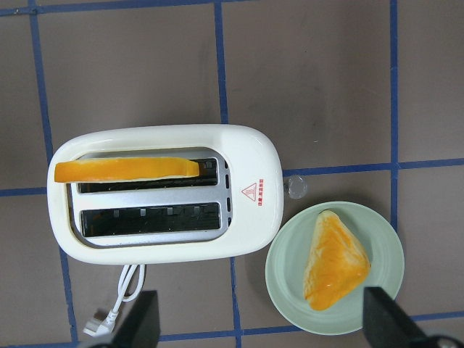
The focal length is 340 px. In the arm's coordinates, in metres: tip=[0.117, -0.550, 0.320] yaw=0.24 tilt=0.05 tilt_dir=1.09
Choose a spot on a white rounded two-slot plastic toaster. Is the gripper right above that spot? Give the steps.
White rounded two-slot plastic toaster: pixel (221, 213)
Spot straight below the gripper: (241, 223)
Error right in the image ≈ -0.018 m
Error up in the image ≈ 0.009 m
Image right, in the arm's axes = (cos(yaw), sin(yaw)) = (cos(0.24), sin(0.24)) = (0.971, 0.238)
Image up, in the arm's axes = (-sin(yaw), cos(yaw)) = (-0.238, 0.971)
Move = error right × image right + error up × image up = -0.018 × (0.971, 0.238) + 0.009 × (-0.238, 0.971) = (-0.020, 0.004) m
Target = tip + move = (0.117, -0.550) + (-0.020, 0.004) = (0.097, -0.546) m
Length of the move = √((-0.020)² + 0.004²) = 0.02040 m
Lined up (within 0.02 m)? 0.02040 ≥ 0.02, so no
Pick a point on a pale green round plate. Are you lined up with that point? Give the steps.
Pale green round plate: pixel (288, 251)
Spot straight below the gripper: (241, 223)
Error right in the image ≈ 0.076 m
Error up in the image ≈ -0.081 m
Image right, in the arm's axes = (cos(yaw), sin(yaw)) = (cos(0.24), sin(0.24)) = (0.971, 0.238)
Image up, in the arm's axes = (-sin(yaw), cos(yaw)) = (-0.238, 0.971)
Move = error right × image right + error up × image up = 0.076 × (0.971, 0.238) + (-0.081) × (-0.238, 0.971) = (0.093, -0.061) m
Target = tip + move = (0.117, -0.550) + (0.093, -0.061) = (0.210, -0.611) m
Length of the move = √(0.093² + (-0.061)²) = 0.111 m
Lined up (within 0.02 m)? 0.111 ≥ 0.02, so no
